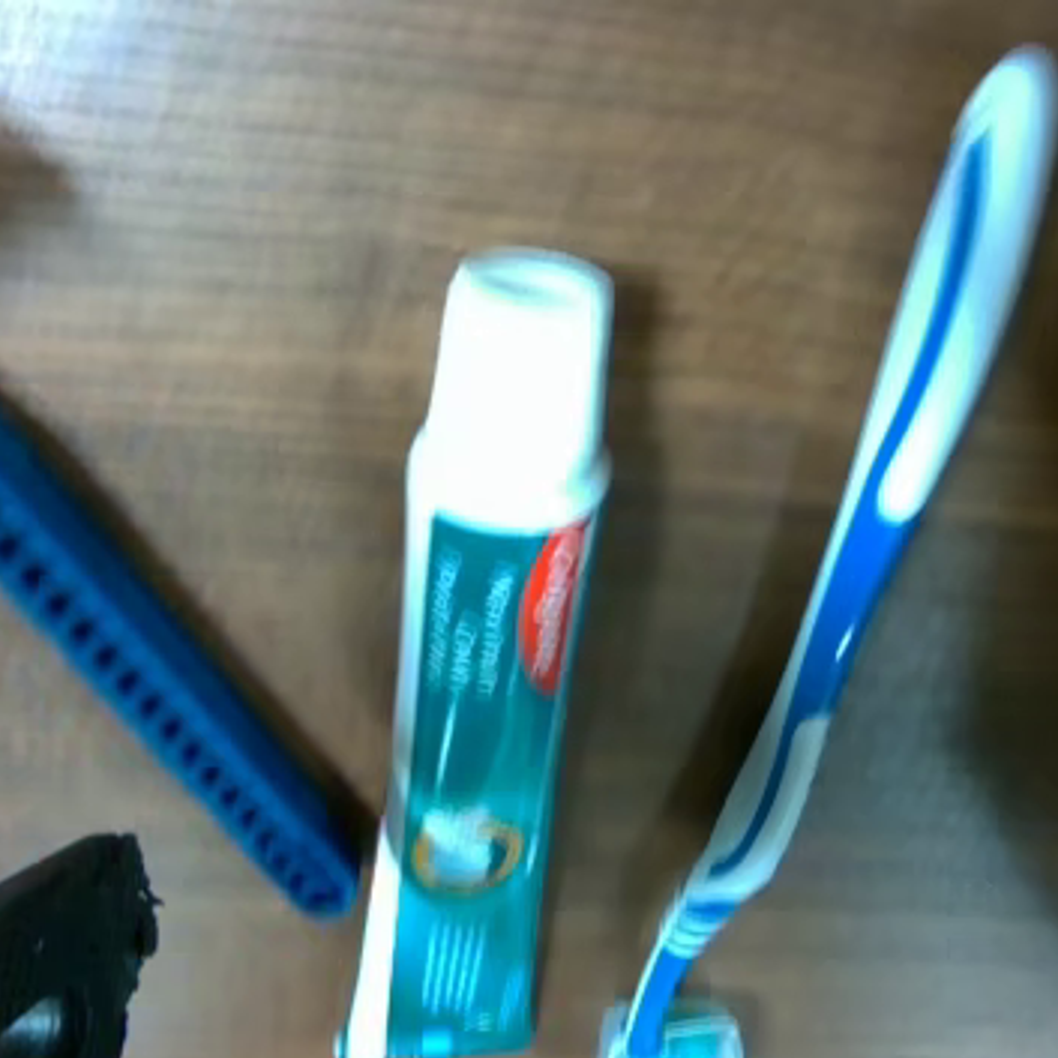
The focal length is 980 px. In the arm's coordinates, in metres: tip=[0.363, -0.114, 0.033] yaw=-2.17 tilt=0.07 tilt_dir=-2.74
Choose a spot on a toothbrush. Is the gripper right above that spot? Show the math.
Toothbrush: at (996, 163)
Spot straight below the gripper: (593, 631)
Offset right in the image ≈ 0.040 m
Offset up in the image ≈ 0.062 m
Image right, in the arm's axes = (cos(yaw), sin(yaw)) = (cos(-2.17), sin(-2.17)) = (-0.564, -0.826)
Image up, in the arm's axes = (-sin(yaw), cos(yaw)) = (0.826, -0.564)
Move = offset right × image right + offset up × image up = 0.040 × (-0.564, -0.826) + 0.062 × (0.826, -0.564) = (0.029, -0.068) m
Goal = tip + move = (0.363, -0.114) + (0.029, -0.068) = (0.392, -0.182) m
Distance to move = √(0.029² + (-0.068)²) = 0.074 m
Lined up (within 0.02 m)? 0.074 ≥ 0.02, so no
